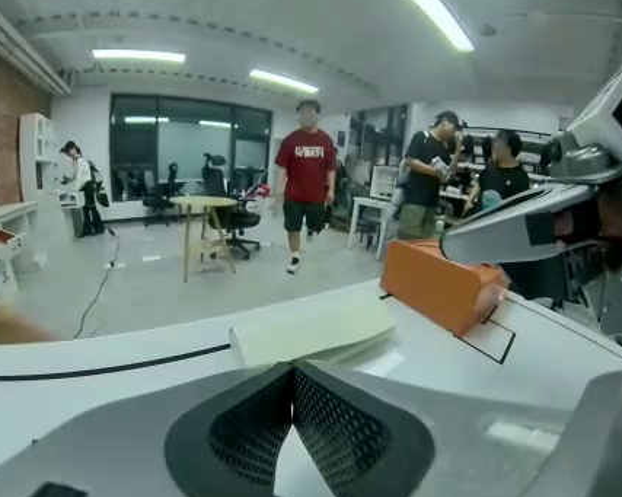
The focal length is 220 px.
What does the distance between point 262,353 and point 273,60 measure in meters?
3.957

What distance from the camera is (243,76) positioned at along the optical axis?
3.482 m

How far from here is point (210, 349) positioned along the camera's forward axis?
186mm

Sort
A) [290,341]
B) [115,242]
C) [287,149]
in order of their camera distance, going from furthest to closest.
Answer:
[115,242]
[287,149]
[290,341]

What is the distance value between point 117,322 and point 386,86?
5.106m

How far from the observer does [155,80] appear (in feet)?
10.079

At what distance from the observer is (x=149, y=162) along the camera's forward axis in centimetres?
360.0

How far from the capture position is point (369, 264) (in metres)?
2.827

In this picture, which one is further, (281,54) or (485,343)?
(281,54)

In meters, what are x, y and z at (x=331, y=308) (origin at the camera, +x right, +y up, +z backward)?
(0.022, -0.065, -0.234)

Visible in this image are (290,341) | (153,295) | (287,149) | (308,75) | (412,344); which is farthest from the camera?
(308,75)

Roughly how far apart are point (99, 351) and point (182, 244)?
2.980 metres

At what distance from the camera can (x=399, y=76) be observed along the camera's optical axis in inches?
120.75

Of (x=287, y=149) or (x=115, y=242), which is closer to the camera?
(x=287, y=149)

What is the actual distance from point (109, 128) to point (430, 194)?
529.2 centimetres

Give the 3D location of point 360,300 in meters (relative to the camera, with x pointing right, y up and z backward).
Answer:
(0.059, -0.062, -0.257)

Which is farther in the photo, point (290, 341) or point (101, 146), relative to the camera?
point (101, 146)

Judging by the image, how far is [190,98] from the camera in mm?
3701

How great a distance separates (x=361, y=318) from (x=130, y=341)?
23.8cm

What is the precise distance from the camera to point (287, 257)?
2706 mm

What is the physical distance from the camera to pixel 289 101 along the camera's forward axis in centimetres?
493.2

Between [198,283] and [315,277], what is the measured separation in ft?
3.733

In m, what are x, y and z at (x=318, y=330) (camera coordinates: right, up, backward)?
(0.007, -0.077, -0.200)
